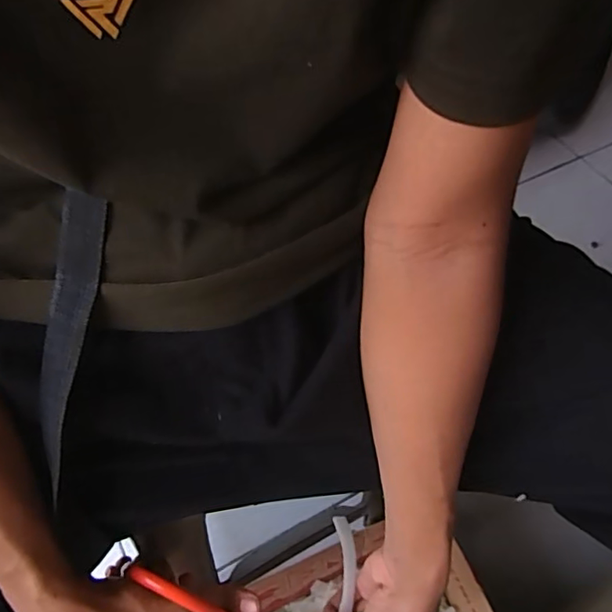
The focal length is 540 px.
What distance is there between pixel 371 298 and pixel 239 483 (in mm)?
153

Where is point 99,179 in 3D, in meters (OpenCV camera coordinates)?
(-0.091, -0.055, 0.236)

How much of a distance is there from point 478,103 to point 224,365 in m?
0.192

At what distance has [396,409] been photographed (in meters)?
0.322

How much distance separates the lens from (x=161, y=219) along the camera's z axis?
277 mm

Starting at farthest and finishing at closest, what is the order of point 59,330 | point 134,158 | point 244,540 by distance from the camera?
point 244,540 → point 59,330 → point 134,158

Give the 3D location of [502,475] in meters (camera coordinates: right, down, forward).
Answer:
(0.141, 0.124, 0.389)

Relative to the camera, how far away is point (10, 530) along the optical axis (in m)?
0.283

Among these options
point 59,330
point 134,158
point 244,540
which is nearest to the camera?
point 134,158

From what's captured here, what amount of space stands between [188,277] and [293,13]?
131mm

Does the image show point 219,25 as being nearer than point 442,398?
Yes

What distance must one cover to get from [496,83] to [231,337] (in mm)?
184

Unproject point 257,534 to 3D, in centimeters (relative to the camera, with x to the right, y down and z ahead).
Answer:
(-7.5, 34.9, 79.6)

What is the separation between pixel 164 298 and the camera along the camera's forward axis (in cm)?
28.6

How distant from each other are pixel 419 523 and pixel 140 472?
7.34 inches

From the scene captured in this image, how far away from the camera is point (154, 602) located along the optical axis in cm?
33.7

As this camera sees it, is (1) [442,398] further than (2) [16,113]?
Yes

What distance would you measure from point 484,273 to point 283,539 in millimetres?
513

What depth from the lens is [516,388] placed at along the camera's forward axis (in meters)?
0.389

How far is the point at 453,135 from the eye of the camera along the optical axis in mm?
236

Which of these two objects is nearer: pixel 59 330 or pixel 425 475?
pixel 59 330

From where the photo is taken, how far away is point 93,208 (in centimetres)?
27.2

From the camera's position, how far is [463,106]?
0.228 m
